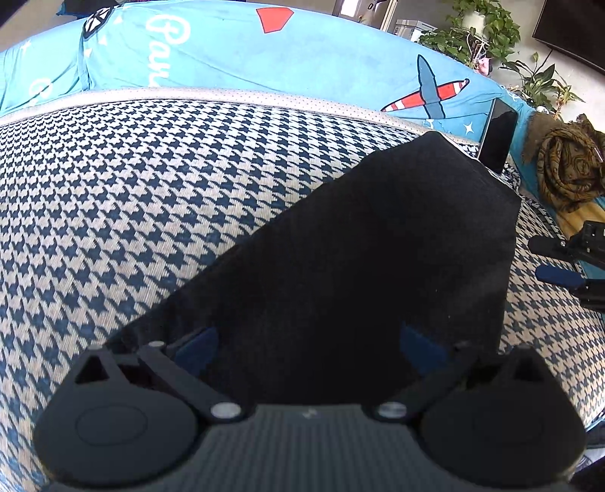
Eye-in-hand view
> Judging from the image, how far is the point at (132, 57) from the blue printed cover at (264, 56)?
232 millimeters
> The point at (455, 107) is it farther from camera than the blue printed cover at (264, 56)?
yes
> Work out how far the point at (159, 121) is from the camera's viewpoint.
297 millimeters
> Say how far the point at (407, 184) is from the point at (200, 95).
335 millimeters
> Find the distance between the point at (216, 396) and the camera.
66 millimeters
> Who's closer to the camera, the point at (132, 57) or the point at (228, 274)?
the point at (228, 274)
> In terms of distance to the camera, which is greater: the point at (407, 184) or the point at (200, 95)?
the point at (200, 95)
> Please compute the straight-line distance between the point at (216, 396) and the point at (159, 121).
360 millimeters
